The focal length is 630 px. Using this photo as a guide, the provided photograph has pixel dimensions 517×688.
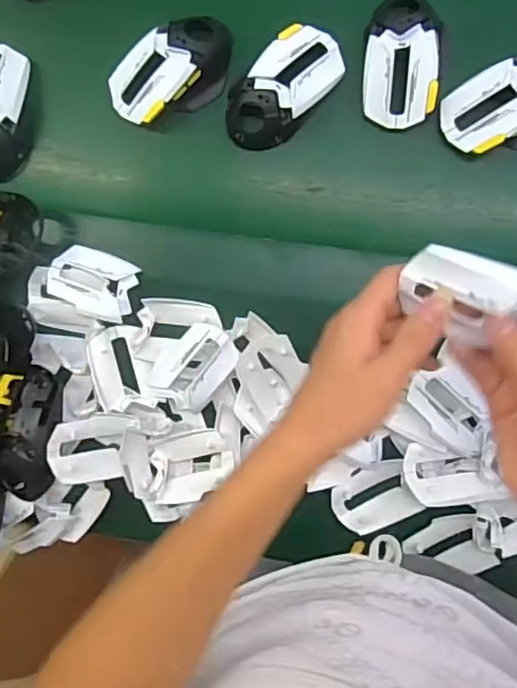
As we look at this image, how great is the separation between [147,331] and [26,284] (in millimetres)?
121

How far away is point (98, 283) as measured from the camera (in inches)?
22.30

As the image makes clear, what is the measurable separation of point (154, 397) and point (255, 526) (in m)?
0.232

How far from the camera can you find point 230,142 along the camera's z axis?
1.862 ft

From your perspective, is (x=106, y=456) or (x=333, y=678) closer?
(x=333, y=678)

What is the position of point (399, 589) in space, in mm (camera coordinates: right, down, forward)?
(103, 179, 465)

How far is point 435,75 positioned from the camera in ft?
1.707

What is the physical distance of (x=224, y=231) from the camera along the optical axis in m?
0.586

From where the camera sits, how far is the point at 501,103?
514mm

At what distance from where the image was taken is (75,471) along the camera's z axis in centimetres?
56.9

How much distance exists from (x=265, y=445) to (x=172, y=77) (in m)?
0.346

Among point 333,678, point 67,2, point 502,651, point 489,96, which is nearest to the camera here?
point 333,678

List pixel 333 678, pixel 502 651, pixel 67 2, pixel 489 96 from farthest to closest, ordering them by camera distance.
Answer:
pixel 67 2, pixel 489 96, pixel 502 651, pixel 333 678

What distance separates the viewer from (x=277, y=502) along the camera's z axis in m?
0.367

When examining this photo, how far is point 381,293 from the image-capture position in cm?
37.8

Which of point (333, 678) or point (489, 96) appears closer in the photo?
point (333, 678)

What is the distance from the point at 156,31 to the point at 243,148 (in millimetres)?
125

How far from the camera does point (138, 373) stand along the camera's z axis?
580 millimetres

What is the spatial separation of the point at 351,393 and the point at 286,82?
0.303 m

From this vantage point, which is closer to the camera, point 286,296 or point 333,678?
point 333,678

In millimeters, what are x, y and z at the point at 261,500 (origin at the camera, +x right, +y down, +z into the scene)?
(2, 89, 363)

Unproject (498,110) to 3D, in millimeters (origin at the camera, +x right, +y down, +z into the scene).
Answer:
(202, -197, 515)

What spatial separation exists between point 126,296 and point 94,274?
3.5 cm
